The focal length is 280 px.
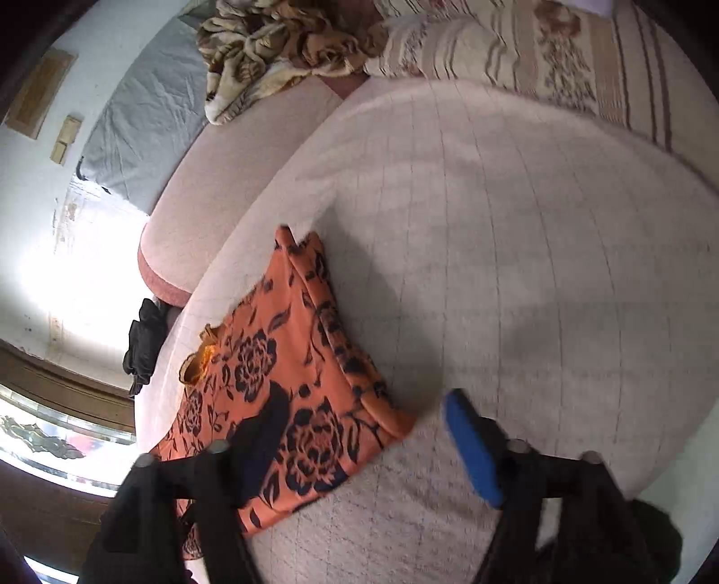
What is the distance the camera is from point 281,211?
0.380m

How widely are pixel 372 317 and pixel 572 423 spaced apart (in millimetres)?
150

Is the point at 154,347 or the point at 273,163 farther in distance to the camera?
the point at 154,347

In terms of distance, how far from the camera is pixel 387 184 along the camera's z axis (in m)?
0.245

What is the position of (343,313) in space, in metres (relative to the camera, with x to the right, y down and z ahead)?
(-0.017, 0.000, 0.221)

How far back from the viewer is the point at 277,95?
0.405 meters

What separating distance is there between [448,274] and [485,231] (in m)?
0.040

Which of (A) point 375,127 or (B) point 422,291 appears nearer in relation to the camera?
(B) point 422,291

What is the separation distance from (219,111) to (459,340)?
0.591 meters

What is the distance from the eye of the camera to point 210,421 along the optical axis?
25.6 cm

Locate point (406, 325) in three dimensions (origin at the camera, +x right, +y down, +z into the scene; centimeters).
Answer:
(2.7, 0.8, 18.2)

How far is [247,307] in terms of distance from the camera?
0.293 metres

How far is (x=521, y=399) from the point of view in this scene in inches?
4.82

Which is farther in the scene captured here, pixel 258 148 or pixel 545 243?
pixel 258 148

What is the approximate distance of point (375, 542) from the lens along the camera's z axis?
13.0 centimetres

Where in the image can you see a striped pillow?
[517,49]

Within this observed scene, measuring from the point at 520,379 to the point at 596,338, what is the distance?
4.8cm

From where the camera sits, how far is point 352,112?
38.1 cm
